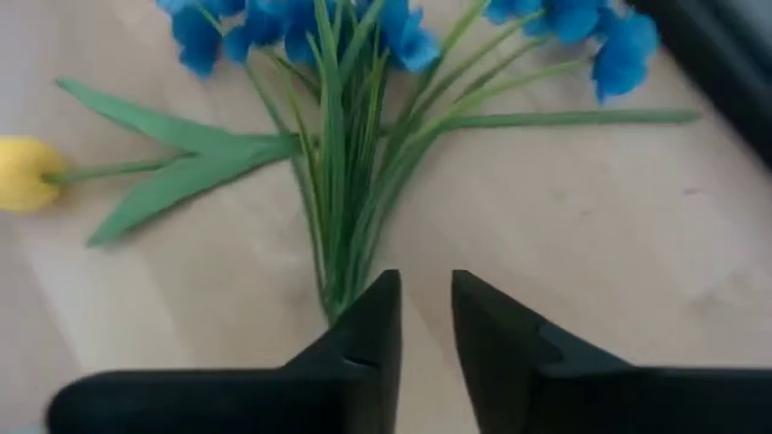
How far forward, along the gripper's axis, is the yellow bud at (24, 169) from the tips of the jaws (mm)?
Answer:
63
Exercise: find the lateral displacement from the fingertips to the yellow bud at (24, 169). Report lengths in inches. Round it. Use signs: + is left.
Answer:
+6
